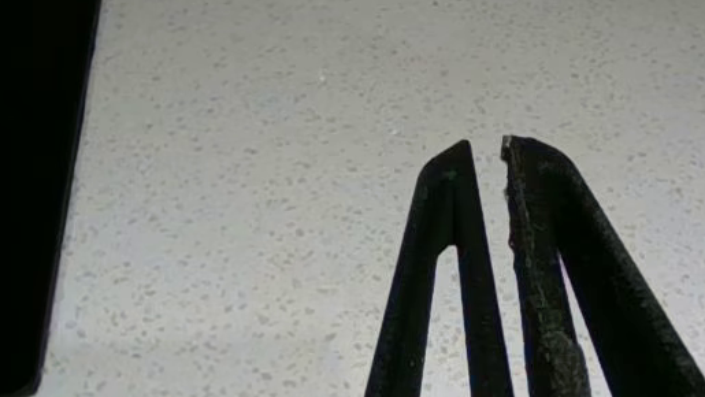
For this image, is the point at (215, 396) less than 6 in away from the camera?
no
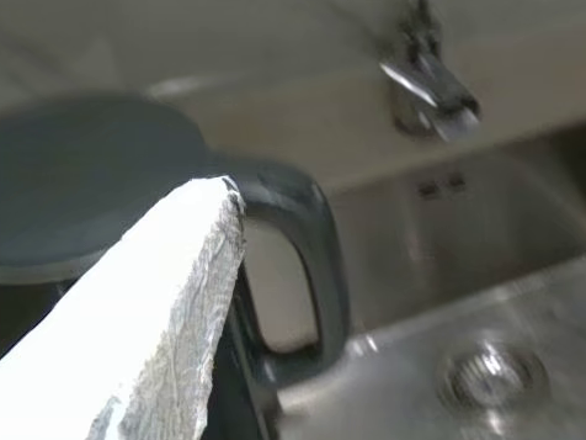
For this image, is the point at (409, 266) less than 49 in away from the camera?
yes
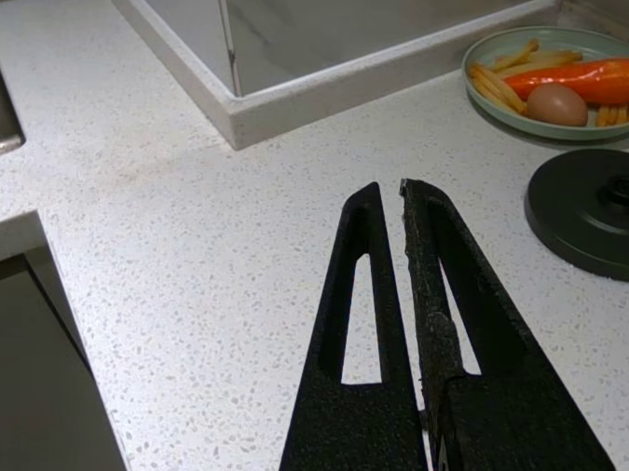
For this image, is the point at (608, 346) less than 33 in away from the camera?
yes
